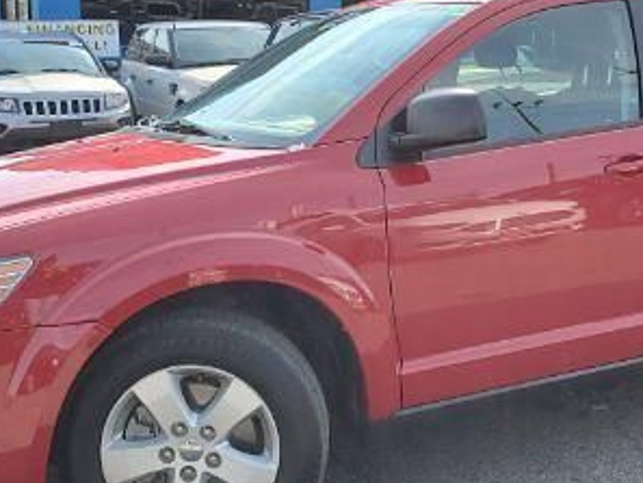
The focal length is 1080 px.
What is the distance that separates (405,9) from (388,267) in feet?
3.84

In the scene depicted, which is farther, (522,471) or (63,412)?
(522,471)

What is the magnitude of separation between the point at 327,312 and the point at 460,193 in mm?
559

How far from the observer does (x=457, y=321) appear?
3453mm

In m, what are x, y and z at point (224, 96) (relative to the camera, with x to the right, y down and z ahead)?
(-0.38, -0.57, 4.28)

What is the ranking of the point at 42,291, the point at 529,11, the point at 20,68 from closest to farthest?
1. the point at 42,291
2. the point at 529,11
3. the point at 20,68

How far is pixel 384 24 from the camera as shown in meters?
3.98

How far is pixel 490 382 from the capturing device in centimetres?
355

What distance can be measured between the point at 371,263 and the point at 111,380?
2.68ft

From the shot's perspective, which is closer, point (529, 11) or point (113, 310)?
point (113, 310)

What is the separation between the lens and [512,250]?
3469mm

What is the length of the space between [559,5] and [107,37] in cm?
1315

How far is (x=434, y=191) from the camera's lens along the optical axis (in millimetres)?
3367

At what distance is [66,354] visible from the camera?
10.0ft

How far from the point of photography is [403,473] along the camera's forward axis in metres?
3.91

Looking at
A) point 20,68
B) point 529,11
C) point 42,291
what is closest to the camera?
point 42,291

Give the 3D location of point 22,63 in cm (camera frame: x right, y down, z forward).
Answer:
(-321, -193, 1196)

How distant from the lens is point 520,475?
3.81 metres

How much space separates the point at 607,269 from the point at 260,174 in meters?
1.25

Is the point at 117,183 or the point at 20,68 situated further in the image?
the point at 20,68

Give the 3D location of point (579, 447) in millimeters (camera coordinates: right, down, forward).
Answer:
(962, 767, 4022)

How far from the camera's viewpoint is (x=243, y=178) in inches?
127

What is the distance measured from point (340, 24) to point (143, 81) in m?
8.96
